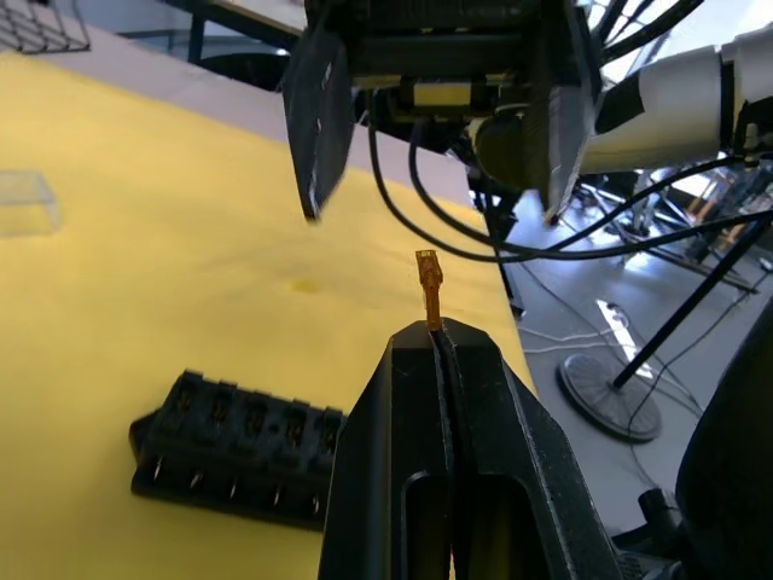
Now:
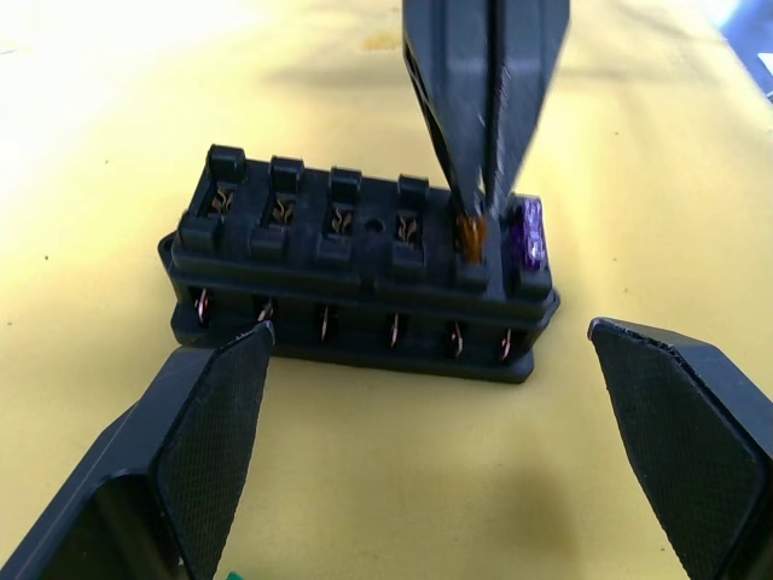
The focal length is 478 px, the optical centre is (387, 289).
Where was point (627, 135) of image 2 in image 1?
hidden
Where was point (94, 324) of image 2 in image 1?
[72, 485]
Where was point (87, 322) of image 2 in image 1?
[66, 483]
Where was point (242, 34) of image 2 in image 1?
[207, 265]
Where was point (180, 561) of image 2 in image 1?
on the gripper
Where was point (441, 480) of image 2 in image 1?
out of view
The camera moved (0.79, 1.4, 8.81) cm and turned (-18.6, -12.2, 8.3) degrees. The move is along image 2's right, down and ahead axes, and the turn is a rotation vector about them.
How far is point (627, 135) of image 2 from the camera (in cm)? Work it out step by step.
Same point in image 1: hidden, so can't triangulate
Depth by eye: about 18.7 cm
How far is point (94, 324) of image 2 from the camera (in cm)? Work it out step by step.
Same point in image 1: (72, 485)
Lens distortion: small
Without the rotation = (72, 485) rotated by (18.6, 12.2, -8.3) degrees = (235, 338)
Shift in x = 235 - 94 = 141 px
Pixels from centre = 235 - 387 = -152 px
Depth = (focal length * move right - pixels from centre * move ahead) / shift = (478 * 0.79 - (-152) * 8.81) / 141 = (377.62 - (-1339.12)) / 141 = 1716.74 / 141 = 12.2 cm
